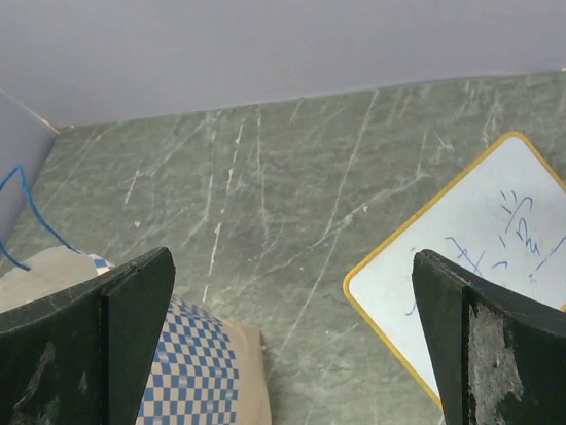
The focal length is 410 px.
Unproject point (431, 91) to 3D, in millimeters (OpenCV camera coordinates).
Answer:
(271, -221, 716)

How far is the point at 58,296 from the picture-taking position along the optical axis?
0.10 metres

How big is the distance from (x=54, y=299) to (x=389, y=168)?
0.63 m

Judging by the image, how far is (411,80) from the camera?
2.409ft

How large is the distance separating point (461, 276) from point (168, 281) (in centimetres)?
9.8

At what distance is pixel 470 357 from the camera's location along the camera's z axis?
94 mm

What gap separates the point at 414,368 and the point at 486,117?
17.18 inches

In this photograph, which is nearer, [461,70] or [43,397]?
[43,397]

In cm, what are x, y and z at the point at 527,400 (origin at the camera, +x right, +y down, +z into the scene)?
(4.4, 3.4, 6.9)

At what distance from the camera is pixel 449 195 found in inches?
18.59

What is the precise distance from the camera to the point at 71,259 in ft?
1.53

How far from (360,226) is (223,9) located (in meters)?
0.42

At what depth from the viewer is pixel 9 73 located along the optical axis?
881 millimetres

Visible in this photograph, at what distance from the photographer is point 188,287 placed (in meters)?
0.69

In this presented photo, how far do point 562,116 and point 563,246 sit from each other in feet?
0.84

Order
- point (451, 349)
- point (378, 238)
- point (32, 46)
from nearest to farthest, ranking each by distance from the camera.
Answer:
1. point (451, 349)
2. point (378, 238)
3. point (32, 46)

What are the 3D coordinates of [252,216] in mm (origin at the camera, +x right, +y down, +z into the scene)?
(-53, 7, 718)

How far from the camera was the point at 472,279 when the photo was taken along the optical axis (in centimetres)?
10.5

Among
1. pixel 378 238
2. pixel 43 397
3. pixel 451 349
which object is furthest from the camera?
pixel 378 238

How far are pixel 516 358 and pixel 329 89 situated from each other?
763 mm

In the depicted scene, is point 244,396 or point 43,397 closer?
point 43,397

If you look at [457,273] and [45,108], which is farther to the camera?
[45,108]

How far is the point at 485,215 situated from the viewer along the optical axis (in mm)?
473
